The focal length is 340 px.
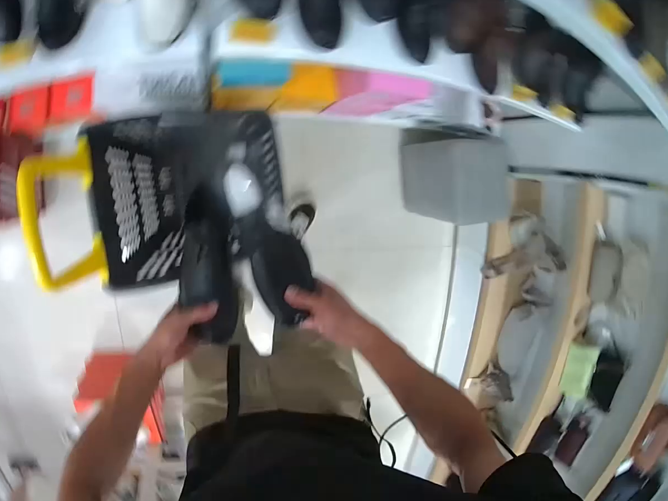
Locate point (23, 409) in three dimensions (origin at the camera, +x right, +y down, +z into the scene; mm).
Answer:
(-1438, 785, 974)

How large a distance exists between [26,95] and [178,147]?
583mm

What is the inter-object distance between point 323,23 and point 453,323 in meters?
1.479

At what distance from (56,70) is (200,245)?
0.794 meters

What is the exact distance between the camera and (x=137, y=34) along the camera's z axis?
17.06 inches

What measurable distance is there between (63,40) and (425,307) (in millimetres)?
1743

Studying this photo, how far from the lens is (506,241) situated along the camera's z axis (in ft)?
4.438

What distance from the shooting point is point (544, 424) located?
3.681 feet

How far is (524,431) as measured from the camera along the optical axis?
1.101 meters

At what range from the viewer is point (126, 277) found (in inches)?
26.91

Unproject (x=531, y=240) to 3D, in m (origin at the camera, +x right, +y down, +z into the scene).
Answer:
(0.901, -0.051, 1.347)

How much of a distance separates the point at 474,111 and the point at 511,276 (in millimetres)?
713

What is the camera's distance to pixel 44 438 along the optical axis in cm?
101.1

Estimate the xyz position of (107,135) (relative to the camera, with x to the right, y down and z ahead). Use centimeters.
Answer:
(-48.9, -26.7, 60.3)

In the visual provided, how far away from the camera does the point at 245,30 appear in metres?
0.482

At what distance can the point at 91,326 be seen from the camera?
1118mm

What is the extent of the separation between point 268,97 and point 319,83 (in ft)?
0.644

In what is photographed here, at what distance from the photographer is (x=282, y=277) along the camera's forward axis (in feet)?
1.714
